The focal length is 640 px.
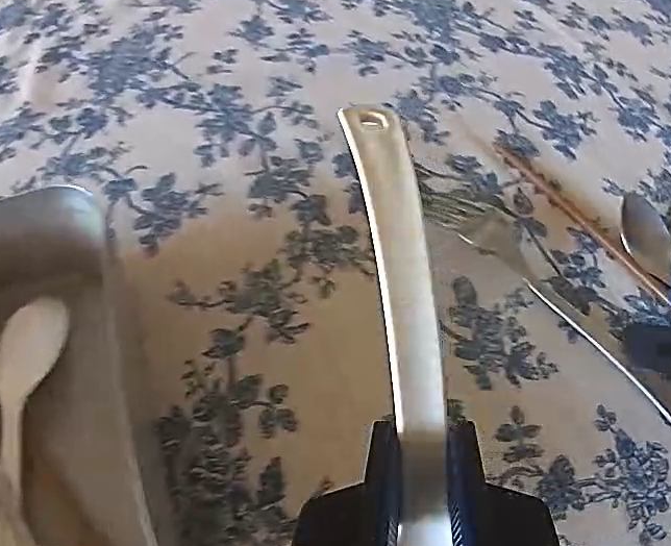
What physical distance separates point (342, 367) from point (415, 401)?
0.469 feet

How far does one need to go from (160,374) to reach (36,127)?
0.665 feet

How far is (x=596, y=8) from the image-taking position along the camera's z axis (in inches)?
18.78

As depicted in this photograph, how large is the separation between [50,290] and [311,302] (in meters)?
0.125

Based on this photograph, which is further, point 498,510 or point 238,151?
point 238,151

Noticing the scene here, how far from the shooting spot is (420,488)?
0.118 m

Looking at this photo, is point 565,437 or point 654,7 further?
point 654,7

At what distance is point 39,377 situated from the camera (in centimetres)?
24.1

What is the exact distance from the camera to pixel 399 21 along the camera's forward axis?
1.460 ft

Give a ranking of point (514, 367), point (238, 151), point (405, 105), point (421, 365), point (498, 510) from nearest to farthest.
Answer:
point (498, 510), point (421, 365), point (514, 367), point (238, 151), point (405, 105)

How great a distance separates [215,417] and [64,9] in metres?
0.408

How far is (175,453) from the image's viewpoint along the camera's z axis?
0.774 feet

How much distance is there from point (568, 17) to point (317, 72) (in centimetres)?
22.2

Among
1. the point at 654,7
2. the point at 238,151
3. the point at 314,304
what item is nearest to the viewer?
the point at 314,304

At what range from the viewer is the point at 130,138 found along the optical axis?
0.359 meters

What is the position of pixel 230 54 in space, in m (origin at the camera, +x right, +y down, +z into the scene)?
(-0.074, -0.147, 0.416)

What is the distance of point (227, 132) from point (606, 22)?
0.323m

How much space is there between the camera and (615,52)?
1.406 feet

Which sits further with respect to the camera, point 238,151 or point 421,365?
point 238,151

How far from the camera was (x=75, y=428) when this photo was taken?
0.241 m

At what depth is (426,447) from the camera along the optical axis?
0.116 metres

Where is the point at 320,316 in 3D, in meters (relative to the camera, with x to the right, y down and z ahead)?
(-0.007, 0.019, 0.276)

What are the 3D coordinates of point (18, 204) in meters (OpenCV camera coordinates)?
(-0.139, -0.029, 0.254)
